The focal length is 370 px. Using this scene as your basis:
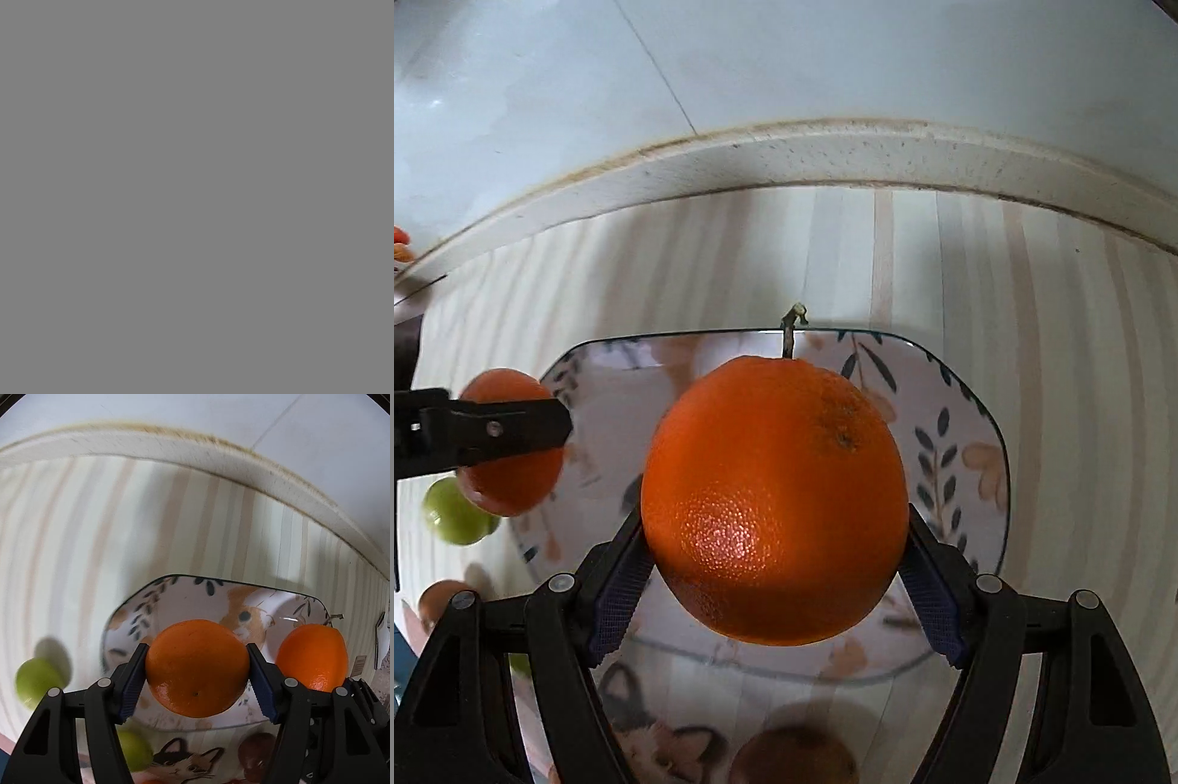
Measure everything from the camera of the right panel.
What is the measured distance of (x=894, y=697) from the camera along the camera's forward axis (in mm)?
140

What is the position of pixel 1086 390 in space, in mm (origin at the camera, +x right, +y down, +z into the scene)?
(167, -3, 158)

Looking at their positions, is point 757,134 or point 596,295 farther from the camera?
point 596,295

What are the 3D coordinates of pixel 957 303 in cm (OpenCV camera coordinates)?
(9.4, -4.9, 18.6)

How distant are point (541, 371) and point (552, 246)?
0.127m

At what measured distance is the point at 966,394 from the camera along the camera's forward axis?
14.5cm

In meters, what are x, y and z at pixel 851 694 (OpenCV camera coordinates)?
(0.036, 0.156, 0.145)

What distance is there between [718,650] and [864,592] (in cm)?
10.7

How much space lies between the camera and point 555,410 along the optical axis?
0.124 meters

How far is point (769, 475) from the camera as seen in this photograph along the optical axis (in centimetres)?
7.8

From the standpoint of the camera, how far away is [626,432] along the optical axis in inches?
7.82

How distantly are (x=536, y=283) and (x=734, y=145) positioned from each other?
0.207m

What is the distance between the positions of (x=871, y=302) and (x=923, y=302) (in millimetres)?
28

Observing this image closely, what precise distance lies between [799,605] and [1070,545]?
163 mm

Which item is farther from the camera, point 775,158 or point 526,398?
point 775,158

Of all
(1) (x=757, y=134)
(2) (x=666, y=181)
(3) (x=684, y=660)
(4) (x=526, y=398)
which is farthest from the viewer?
(2) (x=666, y=181)

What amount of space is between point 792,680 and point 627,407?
0.178 m

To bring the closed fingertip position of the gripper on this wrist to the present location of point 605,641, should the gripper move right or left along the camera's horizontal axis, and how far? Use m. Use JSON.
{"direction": "left", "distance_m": 0.037}

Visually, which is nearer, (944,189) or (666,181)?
(944,189)

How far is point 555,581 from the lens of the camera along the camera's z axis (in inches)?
2.56

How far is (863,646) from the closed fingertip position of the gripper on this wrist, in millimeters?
81

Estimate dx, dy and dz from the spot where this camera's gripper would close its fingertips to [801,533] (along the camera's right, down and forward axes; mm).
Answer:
(6, -13, -52)

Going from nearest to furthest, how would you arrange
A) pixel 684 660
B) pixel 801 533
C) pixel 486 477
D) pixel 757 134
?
pixel 801 533 → pixel 486 477 → pixel 684 660 → pixel 757 134

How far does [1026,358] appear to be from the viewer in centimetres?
17.1

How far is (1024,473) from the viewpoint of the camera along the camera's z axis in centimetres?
15.7

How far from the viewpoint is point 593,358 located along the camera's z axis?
0.198 metres

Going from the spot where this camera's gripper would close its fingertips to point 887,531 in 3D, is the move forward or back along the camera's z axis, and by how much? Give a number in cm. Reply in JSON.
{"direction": "back", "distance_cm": 4.4}
